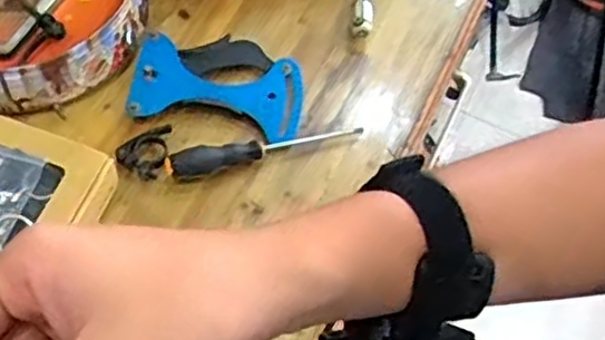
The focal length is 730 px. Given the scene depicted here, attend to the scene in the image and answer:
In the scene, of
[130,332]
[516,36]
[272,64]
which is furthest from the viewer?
[516,36]

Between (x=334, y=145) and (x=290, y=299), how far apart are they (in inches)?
23.43

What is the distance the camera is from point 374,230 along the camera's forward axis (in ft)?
0.92

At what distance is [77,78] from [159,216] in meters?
0.18

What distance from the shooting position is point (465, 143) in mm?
1903

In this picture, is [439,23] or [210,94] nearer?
[210,94]

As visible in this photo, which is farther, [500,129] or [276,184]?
[500,129]

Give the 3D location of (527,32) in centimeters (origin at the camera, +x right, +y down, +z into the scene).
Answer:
(61.7, -37.8, 203.8)

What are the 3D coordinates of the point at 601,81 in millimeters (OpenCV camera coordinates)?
(843, -250, 2112)

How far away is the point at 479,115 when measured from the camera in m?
1.95

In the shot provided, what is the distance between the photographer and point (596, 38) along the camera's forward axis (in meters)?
2.17

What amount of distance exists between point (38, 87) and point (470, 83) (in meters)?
1.31

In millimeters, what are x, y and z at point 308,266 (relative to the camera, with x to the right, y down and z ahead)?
(2, 34, 260)

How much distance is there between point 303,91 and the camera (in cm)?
86.2

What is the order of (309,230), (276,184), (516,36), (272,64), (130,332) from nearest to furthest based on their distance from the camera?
(130,332) → (309,230) → (276,184) → (272,64) → (516,36)

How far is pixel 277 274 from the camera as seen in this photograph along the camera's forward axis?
254 mm

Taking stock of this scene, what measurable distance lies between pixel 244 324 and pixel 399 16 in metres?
0.74

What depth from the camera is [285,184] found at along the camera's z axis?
2.605ft

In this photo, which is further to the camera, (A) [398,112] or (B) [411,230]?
(A) [398,112]

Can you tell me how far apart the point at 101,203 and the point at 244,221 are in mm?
151

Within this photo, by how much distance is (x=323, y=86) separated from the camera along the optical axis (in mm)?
867

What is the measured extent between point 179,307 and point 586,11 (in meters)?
2.23

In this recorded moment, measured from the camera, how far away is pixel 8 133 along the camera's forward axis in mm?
725
